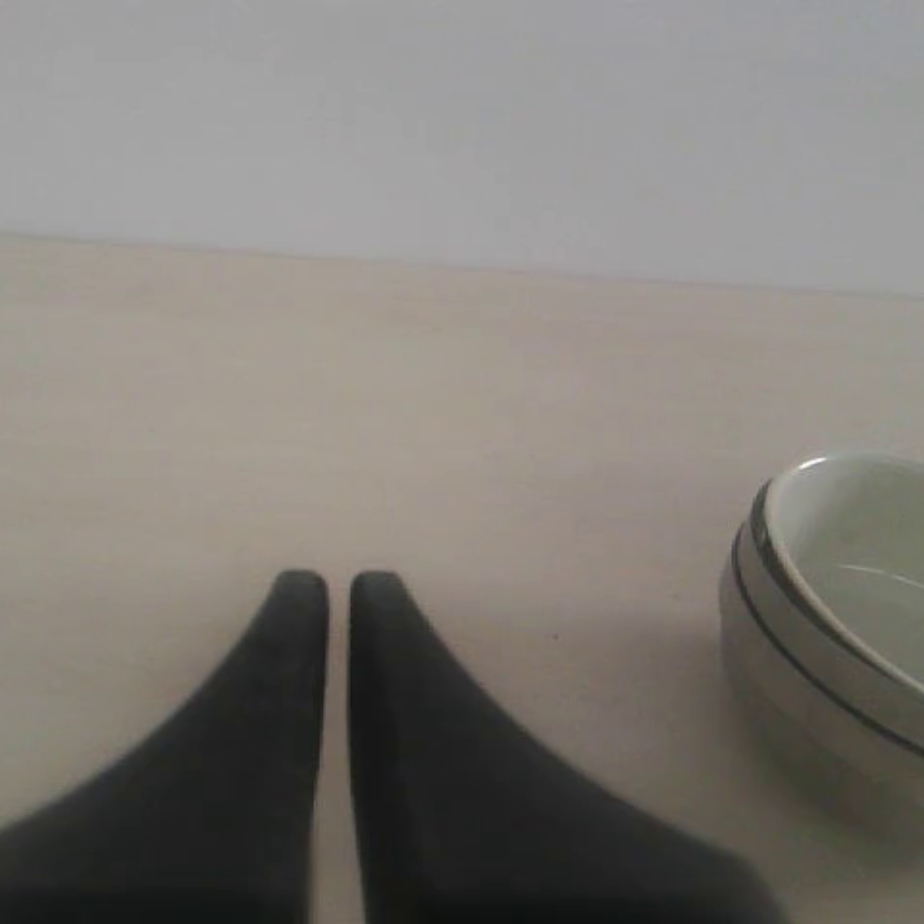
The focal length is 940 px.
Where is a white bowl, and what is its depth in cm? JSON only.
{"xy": [886, 568], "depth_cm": 36.7}
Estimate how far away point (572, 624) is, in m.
0.391
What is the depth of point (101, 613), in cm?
37.3
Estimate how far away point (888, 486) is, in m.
0.360
